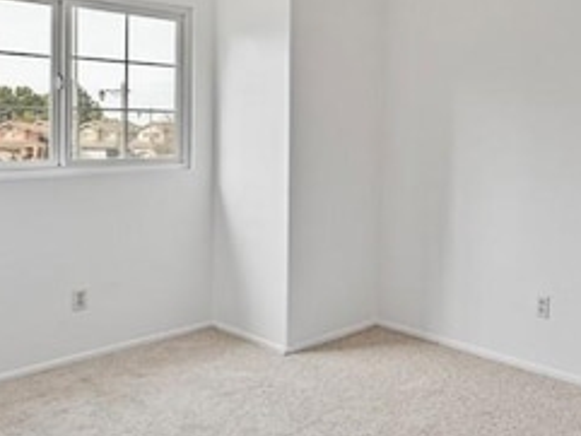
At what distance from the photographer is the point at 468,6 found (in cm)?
349

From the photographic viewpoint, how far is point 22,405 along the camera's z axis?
3.42 m

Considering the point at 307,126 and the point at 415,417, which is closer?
the point at 415,417

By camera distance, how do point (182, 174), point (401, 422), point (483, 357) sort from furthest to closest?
point (182, 174), point (483, 357), point (401, 422)

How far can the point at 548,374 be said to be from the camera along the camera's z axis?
10.8ft

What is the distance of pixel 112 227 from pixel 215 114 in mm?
876

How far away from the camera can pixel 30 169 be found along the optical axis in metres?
3.79

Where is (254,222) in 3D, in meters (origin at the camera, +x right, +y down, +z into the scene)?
(-0.18, 0.01, 4.12)

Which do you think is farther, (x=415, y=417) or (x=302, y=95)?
(x=302, y=95)

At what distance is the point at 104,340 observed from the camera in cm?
411

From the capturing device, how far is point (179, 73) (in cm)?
424

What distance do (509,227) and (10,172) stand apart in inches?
99.2

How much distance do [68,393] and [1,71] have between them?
5.19 ft

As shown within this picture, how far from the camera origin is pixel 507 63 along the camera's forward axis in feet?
10.9

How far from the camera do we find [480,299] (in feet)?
12.0

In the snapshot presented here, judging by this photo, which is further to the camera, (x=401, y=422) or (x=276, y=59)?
(x=276, y=59)

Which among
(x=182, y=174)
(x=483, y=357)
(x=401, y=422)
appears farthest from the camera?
(x=182, y=174)

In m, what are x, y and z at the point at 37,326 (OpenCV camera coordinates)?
(-1.21, 0.51, 3.87)

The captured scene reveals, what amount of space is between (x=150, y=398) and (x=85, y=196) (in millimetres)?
1170

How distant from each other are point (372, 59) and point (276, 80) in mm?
643

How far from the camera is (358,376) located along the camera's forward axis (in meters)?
3.48

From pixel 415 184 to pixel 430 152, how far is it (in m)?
0.22

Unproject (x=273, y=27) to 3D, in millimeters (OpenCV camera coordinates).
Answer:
(-82, -1078, 3802)
